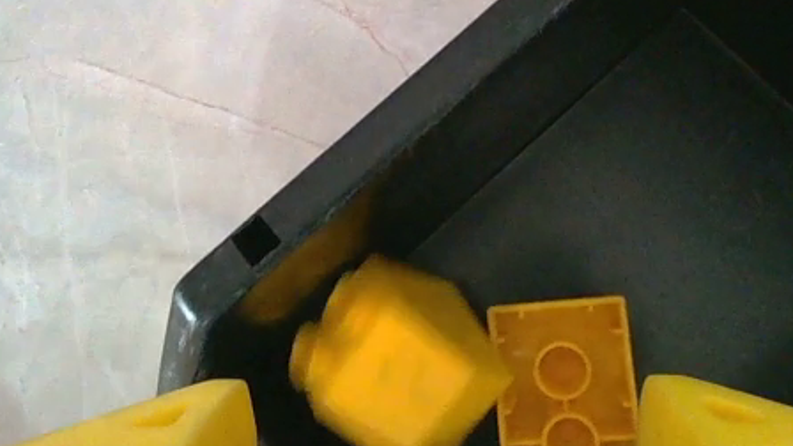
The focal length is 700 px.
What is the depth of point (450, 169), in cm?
15.3
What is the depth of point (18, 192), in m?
0.22
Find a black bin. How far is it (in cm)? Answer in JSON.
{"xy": [726, 119], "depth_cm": 18.6}
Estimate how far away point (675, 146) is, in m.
0.19
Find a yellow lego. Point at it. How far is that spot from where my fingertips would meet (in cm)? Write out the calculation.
Where the fingertips would meet: at (443, 415), depth ≈ 9.3 cm
Yellow lego: at (399, 370), depth ≈ 15.1 cm
Ahead = object depth - fingertip depth = 15.1 - 9.3 = 5.8 cm
Right of the fingertips ≈ -0.9 cm
Down from the fingertips ≈ 1.2 cm
Straight-line distance = √(ahead² + right² + down²) = √(5.8² + (-0.9)² + 1.2²) = 6.0 cm
